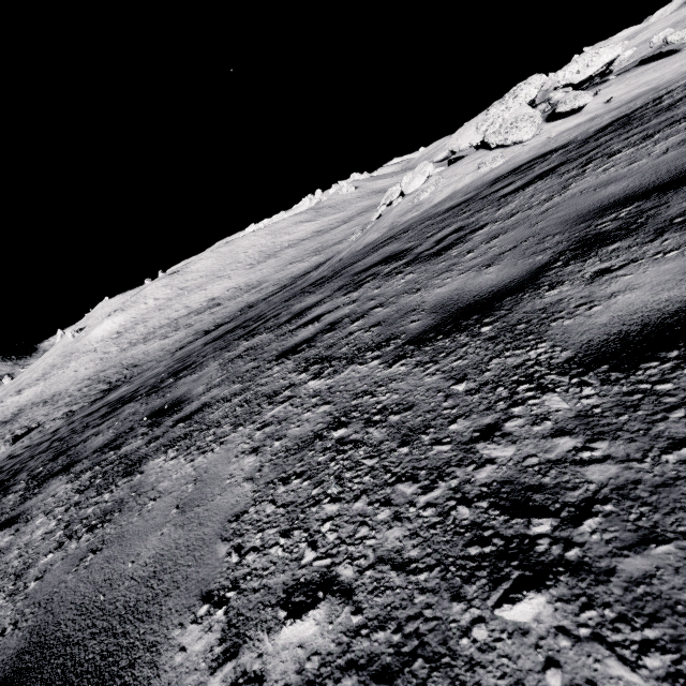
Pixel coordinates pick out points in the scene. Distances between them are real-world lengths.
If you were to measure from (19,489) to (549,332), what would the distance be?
7.36 m

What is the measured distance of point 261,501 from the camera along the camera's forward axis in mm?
1539

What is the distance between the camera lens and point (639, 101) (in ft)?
20.9

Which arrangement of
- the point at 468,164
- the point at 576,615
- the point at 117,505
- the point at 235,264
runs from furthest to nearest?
the point at 235,264 → the point at 468,164 → the point at 117,505 → the point at 576,615

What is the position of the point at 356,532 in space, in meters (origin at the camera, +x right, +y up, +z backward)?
(0.04, -0.60, -1.10)

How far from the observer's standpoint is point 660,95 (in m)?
5.79

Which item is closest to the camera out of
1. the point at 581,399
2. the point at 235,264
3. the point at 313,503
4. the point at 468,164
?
the point at 581,399

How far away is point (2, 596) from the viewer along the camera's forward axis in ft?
6.89

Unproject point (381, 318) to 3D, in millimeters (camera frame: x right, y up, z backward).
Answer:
(343, 218, -3096)

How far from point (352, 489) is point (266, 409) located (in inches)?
56.1

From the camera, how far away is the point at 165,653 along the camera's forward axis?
42.3 inches

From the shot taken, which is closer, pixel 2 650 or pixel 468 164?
pixel 2 650

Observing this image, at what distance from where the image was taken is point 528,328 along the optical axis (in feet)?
5.32

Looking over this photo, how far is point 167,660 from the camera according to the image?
3.43ft

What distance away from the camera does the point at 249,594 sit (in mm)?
1104

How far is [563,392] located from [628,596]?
25.6 inches

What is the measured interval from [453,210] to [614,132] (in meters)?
2.51

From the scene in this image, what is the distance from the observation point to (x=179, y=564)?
1.45 meters

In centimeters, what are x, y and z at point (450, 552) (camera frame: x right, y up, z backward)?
(28, -54, -88)

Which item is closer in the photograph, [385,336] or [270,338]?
[385,336]

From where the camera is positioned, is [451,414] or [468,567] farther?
[451,414]

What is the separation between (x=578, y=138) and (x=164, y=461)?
330 inches

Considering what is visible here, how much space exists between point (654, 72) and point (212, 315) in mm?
38841
